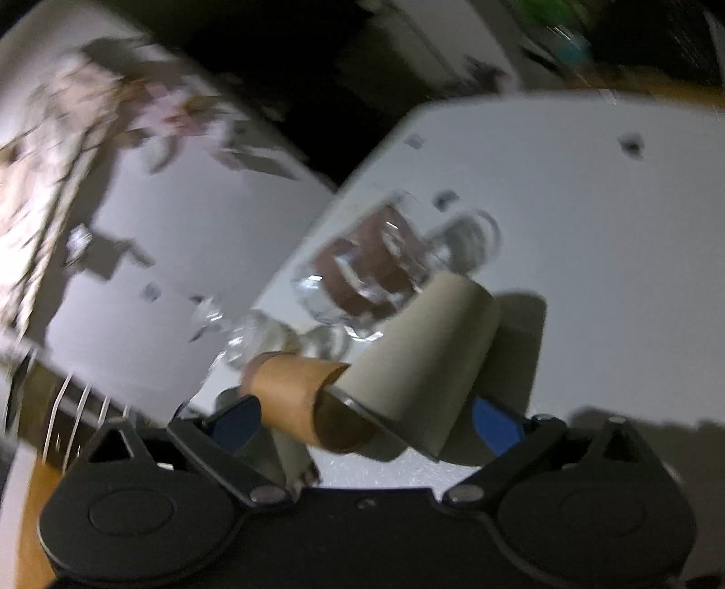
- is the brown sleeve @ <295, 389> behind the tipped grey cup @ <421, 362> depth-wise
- yes
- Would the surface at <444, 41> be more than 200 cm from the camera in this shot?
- no
